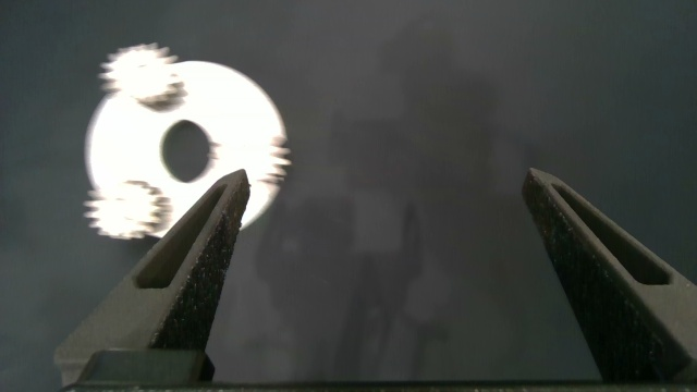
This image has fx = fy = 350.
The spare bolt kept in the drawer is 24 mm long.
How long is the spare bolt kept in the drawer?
24 mm

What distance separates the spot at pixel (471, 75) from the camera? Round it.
About 0.31 m

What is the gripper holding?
The gripper isn't holding anything.

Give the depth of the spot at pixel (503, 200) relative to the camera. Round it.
About 0.31 m

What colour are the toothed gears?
White

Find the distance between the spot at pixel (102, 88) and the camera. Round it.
About 0.28 m

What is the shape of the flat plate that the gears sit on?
It is a round disc with a hole in the middle.

